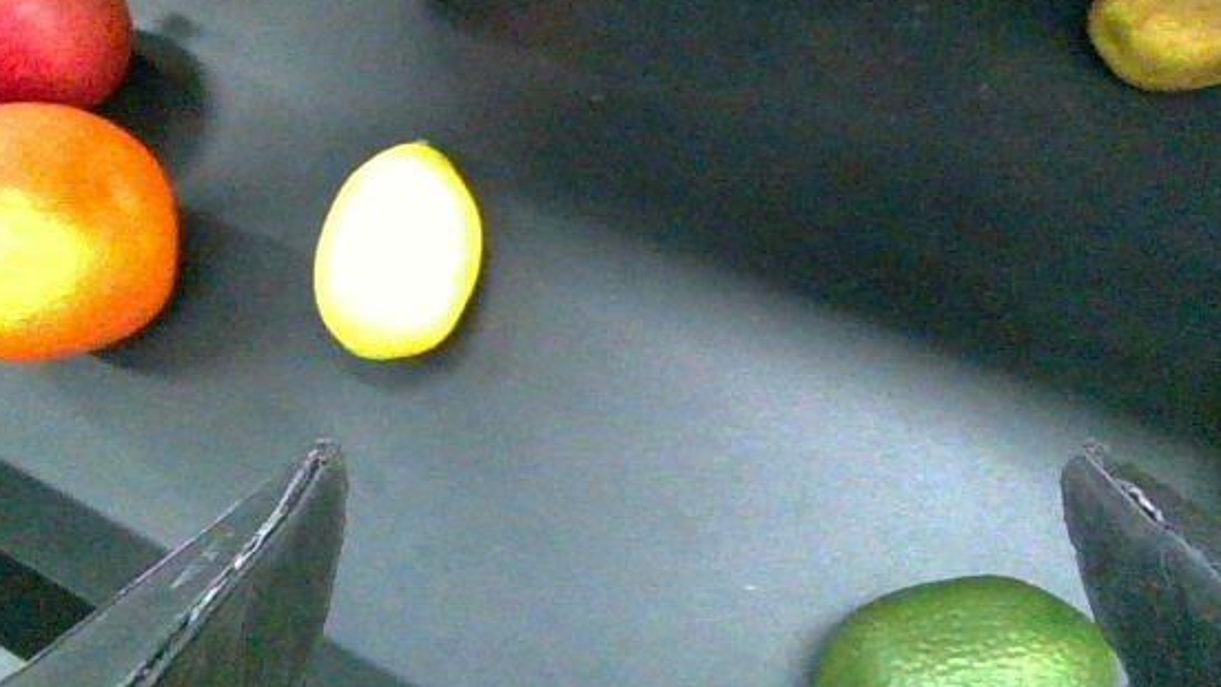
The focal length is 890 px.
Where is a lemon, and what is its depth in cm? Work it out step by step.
Location: (395, 249)
Edges: (398, 145), (398, 357)
Span in the image = 357 - 145 = 212 px
Real span: about 7.7 cm
Distance from the camera = focal length * real span / span in the image = 890 * 7.7 / 212 = 32.3 cm
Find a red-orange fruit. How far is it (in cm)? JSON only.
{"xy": [38, 231], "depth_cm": 28.8}
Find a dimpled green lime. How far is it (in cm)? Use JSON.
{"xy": [962, 685], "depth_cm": 22.5}
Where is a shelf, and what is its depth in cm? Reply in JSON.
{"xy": [803, 380], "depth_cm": 30.9}
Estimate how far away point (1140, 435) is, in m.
0.288
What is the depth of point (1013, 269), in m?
0.317
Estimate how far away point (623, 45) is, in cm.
37.7
